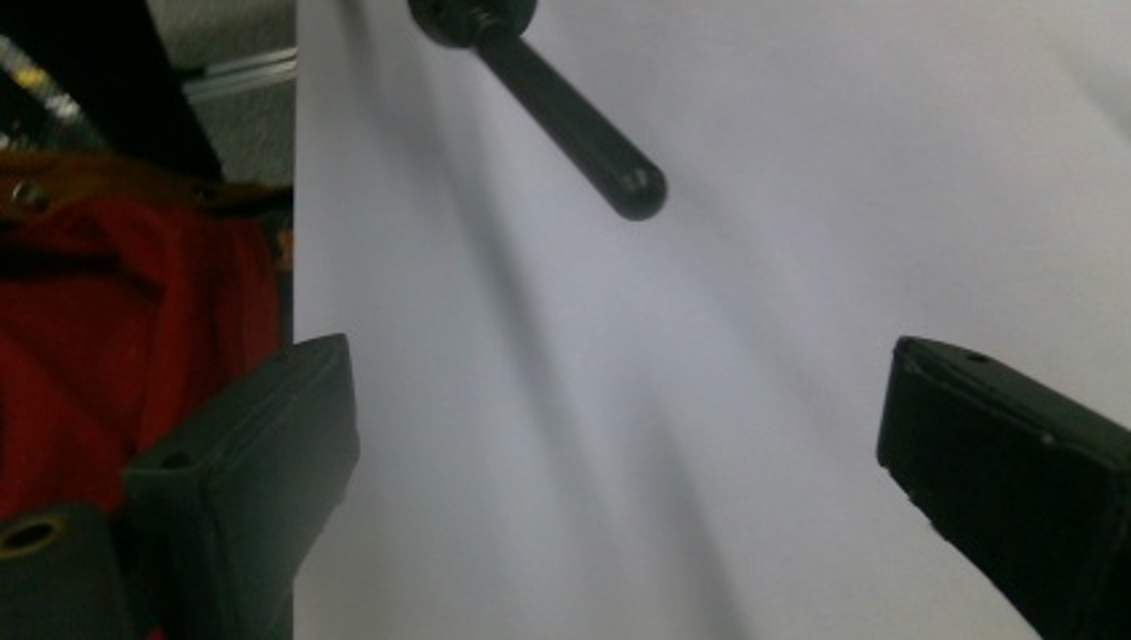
A grasp on the dark handle requires a jaw opening of about 1 cm.
The dark handle appears at a camera distance of 11 cm.
